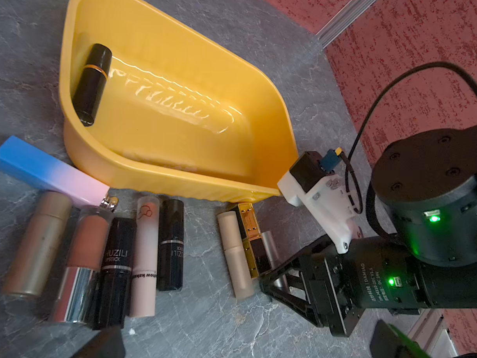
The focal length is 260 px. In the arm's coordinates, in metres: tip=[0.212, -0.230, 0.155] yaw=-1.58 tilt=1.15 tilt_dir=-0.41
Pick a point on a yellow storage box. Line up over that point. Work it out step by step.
Yellow storage box: pixel (189, 132)
Where the gripper would land: (116, 347)
Offset right in the image ~ 0.030 m
Offset up in the image ~ 0.206 m
Image right, in the arm's axes = (cos(yaw), sin(yaw)) = (cos(-1.58), sin(-1.58)) = (-0.009, -1.000)
Image up, in the arm's axes = (-sin(yaw), cos(yaw)) = (1.000, -0.009)
Move = offset right * image right + offset up * image up = 0.030 * (-0.009, -1.000) + 0.206 * (1.000, -0.009) = (0.206, -0.032) m
New position = tip + move = (0.212, -0.230) + (0.206, -0.032) = (0.418, -0.262) m
Length of the move = sqrt(0.206**2 + (-0.032)**2) = 0.208 m
Lined up before the move (within 0.02 m)? 0.208 >= 0.02, so no
